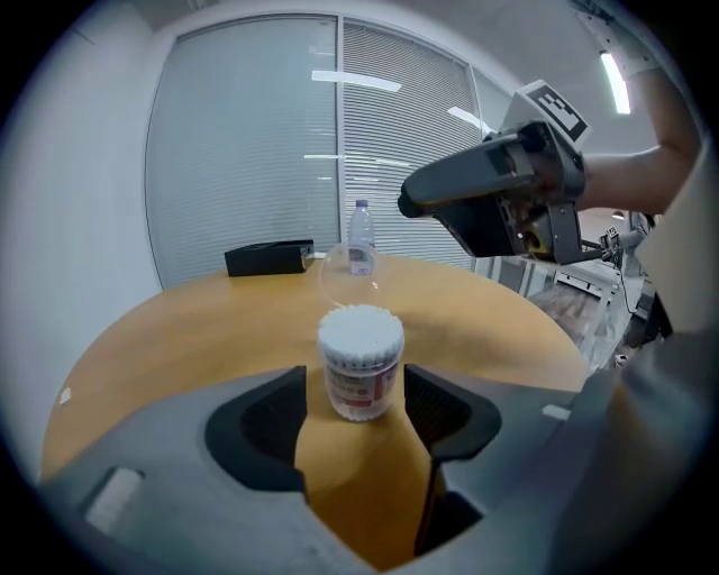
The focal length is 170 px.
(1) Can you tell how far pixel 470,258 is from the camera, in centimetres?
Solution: 123.4 centimetres
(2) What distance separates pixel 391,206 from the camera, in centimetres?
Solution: 90.2 centimetres
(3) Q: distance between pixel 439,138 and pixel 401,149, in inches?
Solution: 13.2 inches
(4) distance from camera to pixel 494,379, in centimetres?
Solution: 12.7 centimetres
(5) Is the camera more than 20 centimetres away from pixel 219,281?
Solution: Yes
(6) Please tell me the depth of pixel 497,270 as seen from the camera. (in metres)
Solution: 1.199 metres
